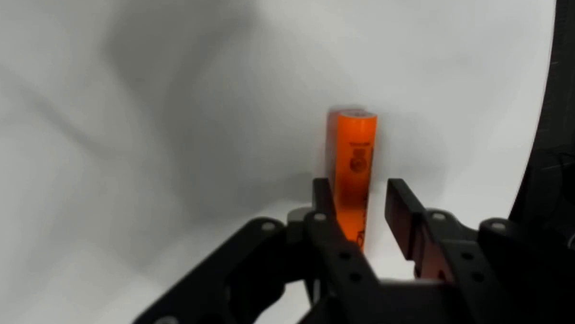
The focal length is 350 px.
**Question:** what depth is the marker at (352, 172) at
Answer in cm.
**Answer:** ~15.8 cm

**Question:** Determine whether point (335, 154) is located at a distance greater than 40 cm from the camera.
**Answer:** no

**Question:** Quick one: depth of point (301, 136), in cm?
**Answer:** ~17.1 cm

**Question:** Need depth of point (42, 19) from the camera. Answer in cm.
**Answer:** ~13.3 cm

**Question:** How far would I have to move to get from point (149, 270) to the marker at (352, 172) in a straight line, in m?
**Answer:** ~0.112 m

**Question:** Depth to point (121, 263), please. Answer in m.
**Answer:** ~0.173 m

